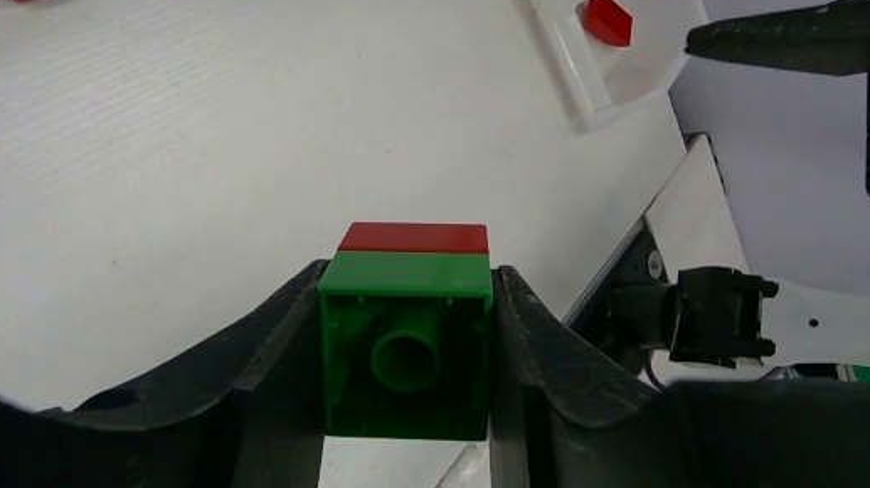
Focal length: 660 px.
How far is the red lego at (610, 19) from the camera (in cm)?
64.3
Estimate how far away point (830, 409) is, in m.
0.034
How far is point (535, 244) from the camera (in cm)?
56.2
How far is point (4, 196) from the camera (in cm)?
29.5
